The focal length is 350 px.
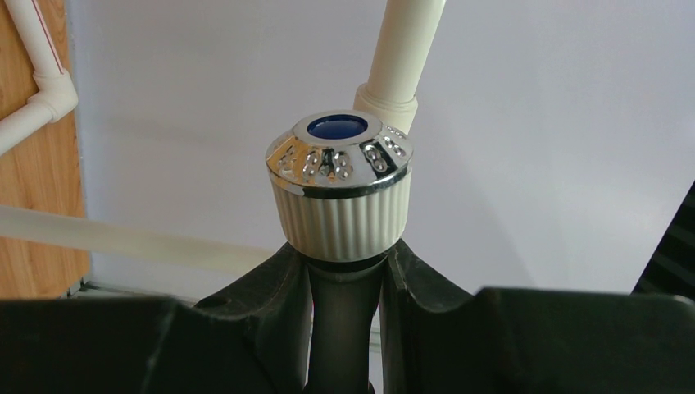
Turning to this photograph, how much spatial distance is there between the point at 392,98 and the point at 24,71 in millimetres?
452

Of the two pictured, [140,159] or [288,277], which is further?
[140,159]

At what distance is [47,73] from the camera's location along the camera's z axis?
0.40m

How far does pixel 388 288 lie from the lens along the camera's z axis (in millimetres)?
85

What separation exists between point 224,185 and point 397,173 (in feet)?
1.66

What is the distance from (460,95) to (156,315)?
1.733 ft

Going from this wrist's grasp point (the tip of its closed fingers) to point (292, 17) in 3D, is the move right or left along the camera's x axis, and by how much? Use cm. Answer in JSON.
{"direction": "left", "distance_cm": 6.3}

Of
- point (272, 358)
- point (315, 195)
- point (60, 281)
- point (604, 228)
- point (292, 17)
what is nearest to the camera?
point (272, 358)

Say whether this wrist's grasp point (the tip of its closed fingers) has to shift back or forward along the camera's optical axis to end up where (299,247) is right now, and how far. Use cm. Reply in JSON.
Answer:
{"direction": "back", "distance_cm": 4.4}

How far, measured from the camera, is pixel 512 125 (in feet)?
1.71

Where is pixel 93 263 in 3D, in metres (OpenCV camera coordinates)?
(-0.435, 0.118, 0.603)

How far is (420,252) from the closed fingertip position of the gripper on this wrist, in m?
0.48

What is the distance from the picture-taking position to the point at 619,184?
55.8 cm

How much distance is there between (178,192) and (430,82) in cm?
42.1

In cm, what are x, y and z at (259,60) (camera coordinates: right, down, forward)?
(-11.7, -18.6, 48.5)

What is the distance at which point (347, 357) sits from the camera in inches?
4.52

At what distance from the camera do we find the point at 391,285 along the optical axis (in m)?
0.09

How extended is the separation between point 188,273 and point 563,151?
646 mm

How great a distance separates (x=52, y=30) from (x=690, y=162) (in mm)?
916

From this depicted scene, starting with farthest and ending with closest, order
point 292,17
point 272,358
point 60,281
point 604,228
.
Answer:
point 604,228 → point 60,281 → point 292,17 → point 272,358

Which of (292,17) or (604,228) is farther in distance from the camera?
(604,228)

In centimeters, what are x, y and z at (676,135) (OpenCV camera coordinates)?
(50.5, -9.1, 52.9)

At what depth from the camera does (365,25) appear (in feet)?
1.54

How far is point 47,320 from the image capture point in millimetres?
33

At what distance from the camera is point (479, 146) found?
0.53 meters

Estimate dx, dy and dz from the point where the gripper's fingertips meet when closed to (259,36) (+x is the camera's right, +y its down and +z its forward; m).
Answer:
(-0.109, -0.232, 0.324)

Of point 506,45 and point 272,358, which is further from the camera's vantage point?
point 506,45
